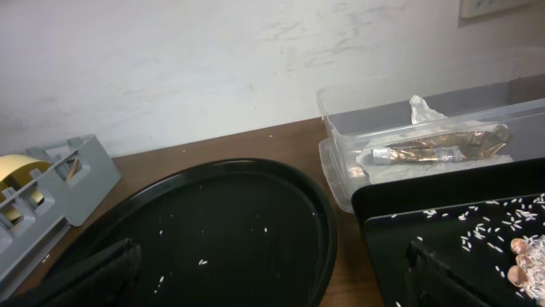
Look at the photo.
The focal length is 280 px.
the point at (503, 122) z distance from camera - 0.273 metres
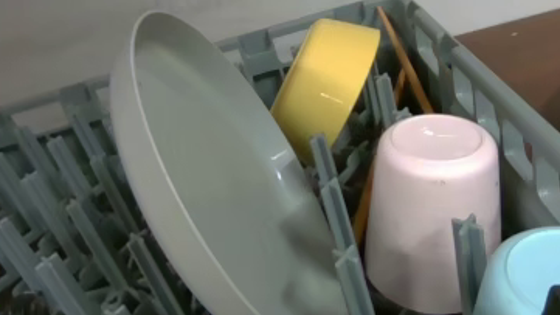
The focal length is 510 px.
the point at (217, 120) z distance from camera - 0.306 metres
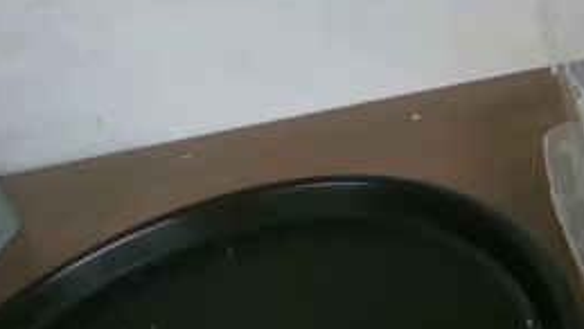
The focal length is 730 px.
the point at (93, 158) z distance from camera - 0.714 metres
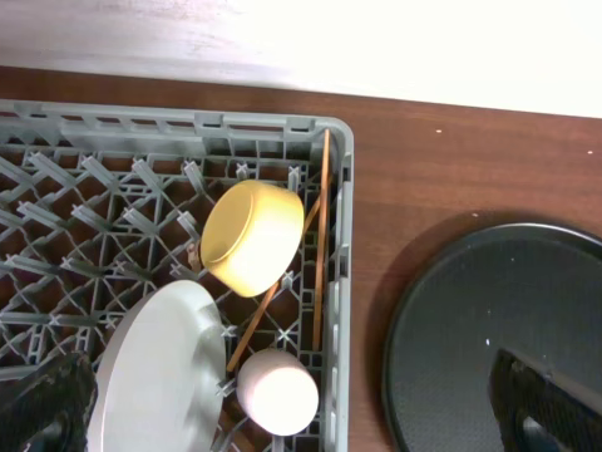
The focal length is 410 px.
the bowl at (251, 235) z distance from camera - 0.362 metres
